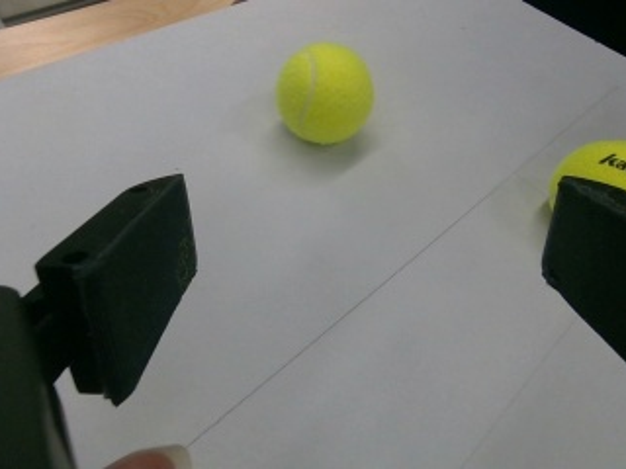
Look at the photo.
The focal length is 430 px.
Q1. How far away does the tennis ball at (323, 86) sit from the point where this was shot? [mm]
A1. 262

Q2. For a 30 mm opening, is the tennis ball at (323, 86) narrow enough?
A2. No

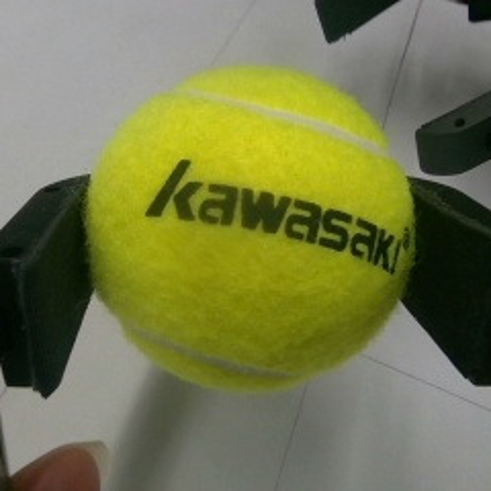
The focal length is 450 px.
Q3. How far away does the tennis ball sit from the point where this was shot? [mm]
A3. 61

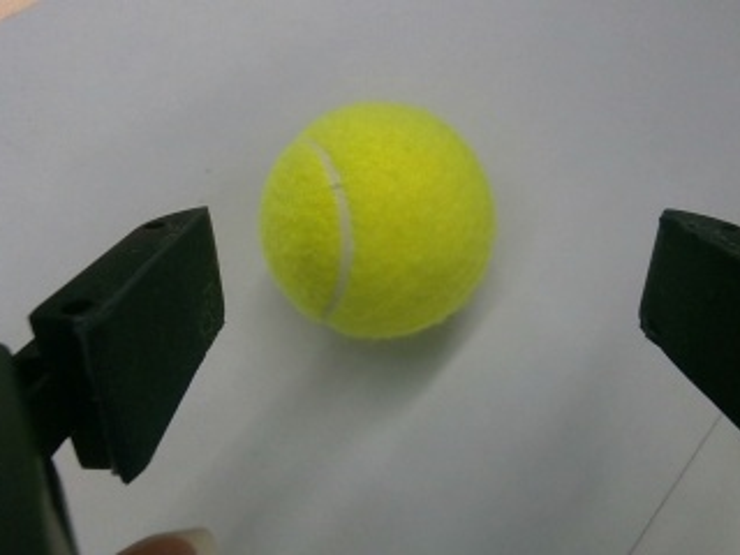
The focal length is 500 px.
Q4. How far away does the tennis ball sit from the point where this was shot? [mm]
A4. 116

